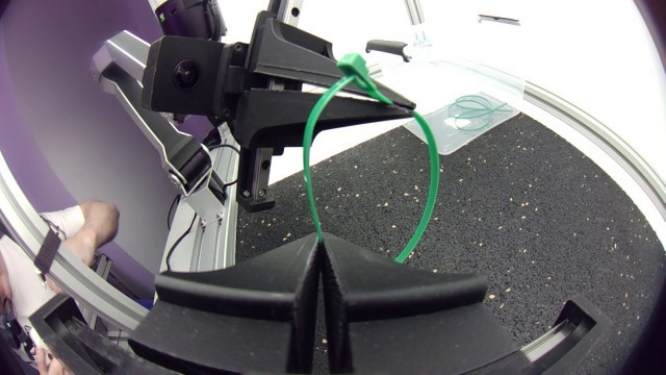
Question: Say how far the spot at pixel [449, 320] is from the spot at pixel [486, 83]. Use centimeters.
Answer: 62.6 centimeters

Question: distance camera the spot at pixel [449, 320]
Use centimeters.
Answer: 3.4 centimeters

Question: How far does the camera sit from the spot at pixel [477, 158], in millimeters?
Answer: 306 millimeters

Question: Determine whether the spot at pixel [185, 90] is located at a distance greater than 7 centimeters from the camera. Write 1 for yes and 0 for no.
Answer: 1

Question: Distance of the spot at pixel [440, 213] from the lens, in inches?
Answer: 10.6 inches

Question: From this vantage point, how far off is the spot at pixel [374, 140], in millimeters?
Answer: 442 millimeters

